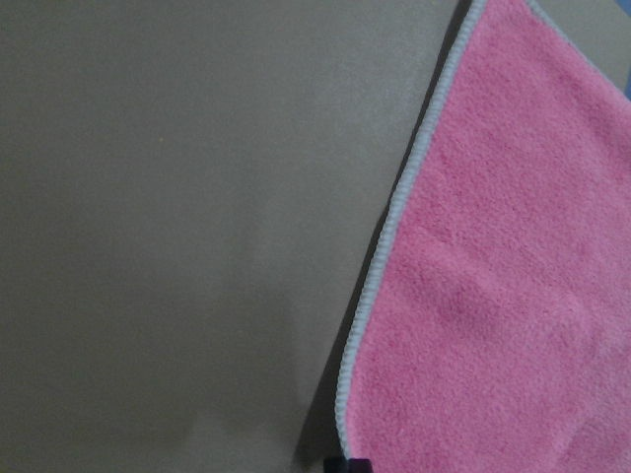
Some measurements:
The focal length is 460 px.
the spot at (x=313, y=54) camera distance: 17.6 centimeters
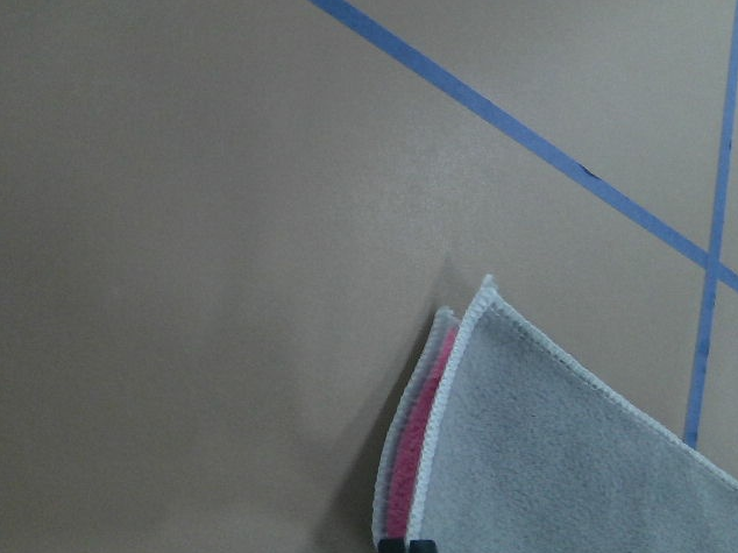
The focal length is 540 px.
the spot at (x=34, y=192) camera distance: 16.1 centimeters
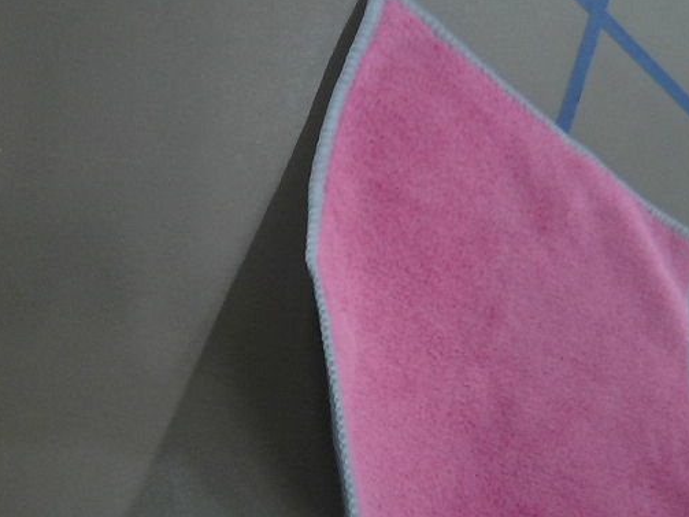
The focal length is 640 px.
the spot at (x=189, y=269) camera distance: 21.5 centimeters
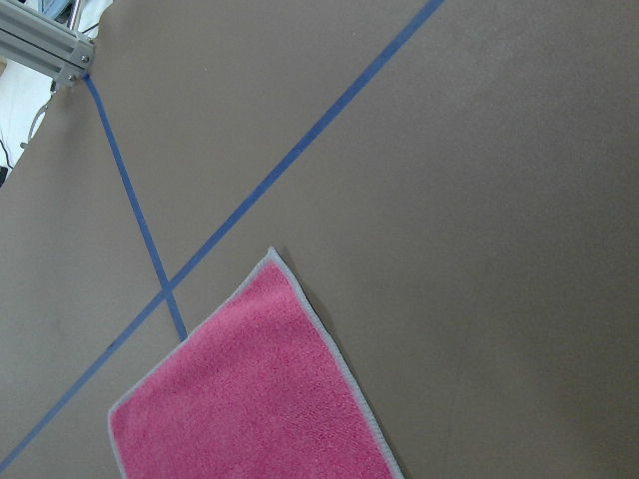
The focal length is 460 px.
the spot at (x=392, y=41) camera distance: 33.1 centimeters
